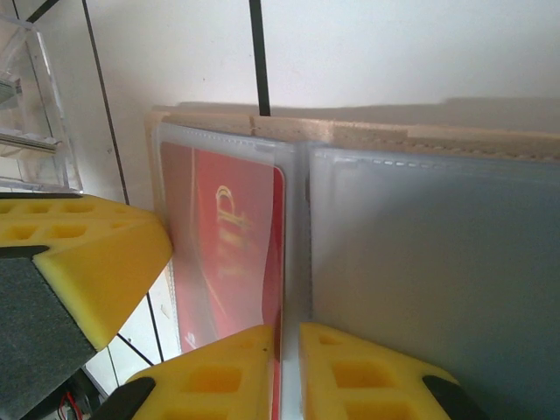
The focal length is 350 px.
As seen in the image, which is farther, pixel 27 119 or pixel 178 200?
pixel 27 119

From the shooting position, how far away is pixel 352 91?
71 mm

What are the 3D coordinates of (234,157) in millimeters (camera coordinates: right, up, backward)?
(-12, 15, -91)

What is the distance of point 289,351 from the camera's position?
3.68 inches

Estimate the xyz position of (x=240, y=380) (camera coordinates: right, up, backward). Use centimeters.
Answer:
(-0.8, -3.2, -6.6)

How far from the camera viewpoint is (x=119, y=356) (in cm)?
25.3

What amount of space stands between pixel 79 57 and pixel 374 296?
169mm

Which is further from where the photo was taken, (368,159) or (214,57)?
(214,57)

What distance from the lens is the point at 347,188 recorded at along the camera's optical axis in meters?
0.070

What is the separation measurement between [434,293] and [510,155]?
27mm

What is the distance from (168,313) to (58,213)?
0.075 m

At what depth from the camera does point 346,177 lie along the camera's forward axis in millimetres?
70

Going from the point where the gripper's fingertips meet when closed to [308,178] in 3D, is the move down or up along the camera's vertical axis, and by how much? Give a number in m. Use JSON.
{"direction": "up", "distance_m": 0.042}

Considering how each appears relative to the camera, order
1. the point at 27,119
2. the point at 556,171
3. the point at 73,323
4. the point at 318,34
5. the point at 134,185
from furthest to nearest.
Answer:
the point at 27,119 > the point at 134,185 > the point at 73,323 > the point at 318,34 > the point at 556,171

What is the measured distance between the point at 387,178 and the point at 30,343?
0.102 metres

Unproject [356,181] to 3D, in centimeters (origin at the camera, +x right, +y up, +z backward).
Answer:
(1.5, 0.6, -6.9)

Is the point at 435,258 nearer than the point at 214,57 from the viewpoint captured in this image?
Yes

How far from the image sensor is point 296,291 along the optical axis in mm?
87

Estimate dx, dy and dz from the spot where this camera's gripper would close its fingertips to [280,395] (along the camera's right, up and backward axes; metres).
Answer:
(-0.002, -0.018, -0.007)

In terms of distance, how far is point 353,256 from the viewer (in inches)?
2.89

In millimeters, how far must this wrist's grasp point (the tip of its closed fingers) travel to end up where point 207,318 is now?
46

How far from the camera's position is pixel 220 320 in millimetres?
121

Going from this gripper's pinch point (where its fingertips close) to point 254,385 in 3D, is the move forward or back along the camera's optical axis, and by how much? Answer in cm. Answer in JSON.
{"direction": "back", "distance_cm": 3.2}

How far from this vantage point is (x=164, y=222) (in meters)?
0.133

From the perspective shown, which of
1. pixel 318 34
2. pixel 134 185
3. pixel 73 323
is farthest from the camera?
pixel 134 185

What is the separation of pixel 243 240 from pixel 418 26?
0.064m
